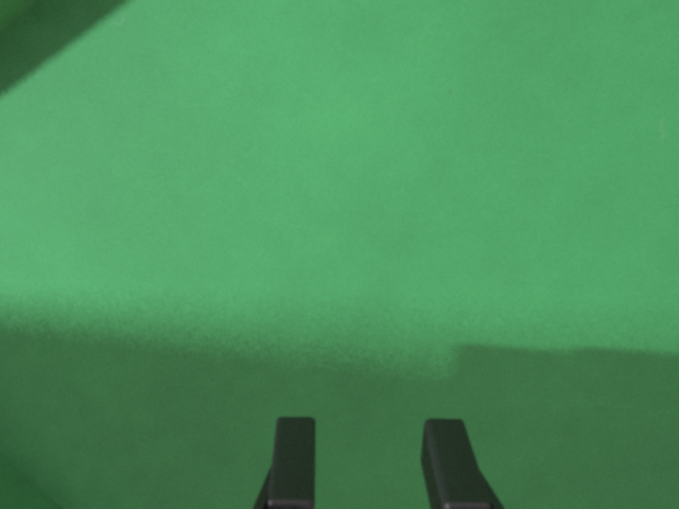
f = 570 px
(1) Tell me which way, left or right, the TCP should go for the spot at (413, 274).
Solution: right
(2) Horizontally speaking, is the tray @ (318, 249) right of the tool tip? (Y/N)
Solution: N.
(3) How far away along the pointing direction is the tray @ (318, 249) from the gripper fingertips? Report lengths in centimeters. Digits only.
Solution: 3.2
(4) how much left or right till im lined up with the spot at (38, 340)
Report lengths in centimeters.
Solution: left 8.7
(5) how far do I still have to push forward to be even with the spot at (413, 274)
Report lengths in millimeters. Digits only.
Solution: 31
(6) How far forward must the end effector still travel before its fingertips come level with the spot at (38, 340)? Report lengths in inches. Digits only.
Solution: 1.4
